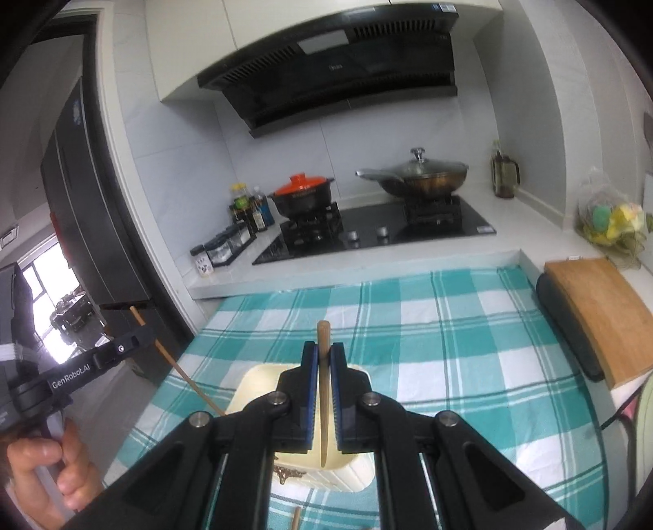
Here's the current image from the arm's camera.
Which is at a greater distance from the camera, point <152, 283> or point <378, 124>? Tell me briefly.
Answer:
Point <378, 124>, it's more distant.
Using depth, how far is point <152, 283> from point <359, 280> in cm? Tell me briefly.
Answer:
~70.7 cm
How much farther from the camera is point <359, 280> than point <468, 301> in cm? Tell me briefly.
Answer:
16.0 cm, approximately.
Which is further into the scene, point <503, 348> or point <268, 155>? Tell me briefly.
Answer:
My answer is point <268, 155>.
